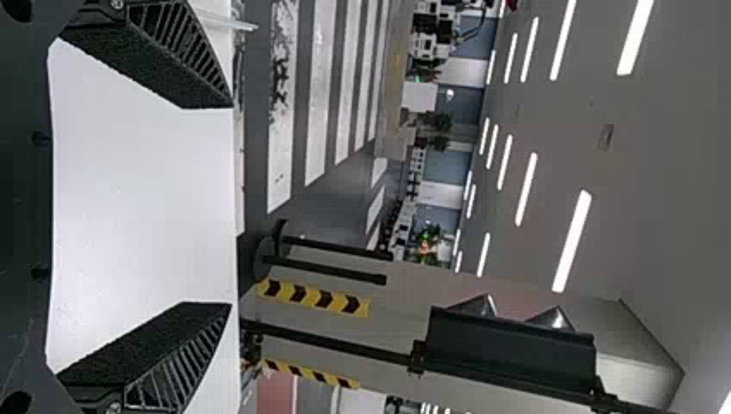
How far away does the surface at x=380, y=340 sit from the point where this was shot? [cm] 259.2cm
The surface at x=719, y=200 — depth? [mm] 2121mm
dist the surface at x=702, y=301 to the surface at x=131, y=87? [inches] 113.4in
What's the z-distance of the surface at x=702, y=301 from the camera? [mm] 2136mm
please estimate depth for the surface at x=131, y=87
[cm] 39.5cm
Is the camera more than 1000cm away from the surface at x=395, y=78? no
